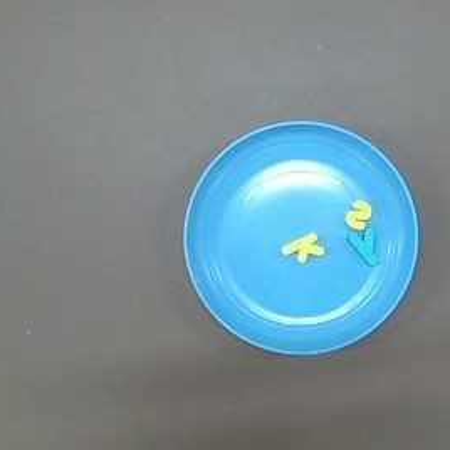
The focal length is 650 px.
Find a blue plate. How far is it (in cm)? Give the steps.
Position in the image: (303, 234)
Edge pixels: (183, 237), (417, 237)
Apparent size = 417 - 183 = 234 px
Physical size ≈ 19.7 cm
Distance = focal length * physical size / apparent size = 650 * 19.7 / 234 = 54.7 cm
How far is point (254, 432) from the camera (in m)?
0.59
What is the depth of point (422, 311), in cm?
57.8
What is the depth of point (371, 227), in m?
0.56
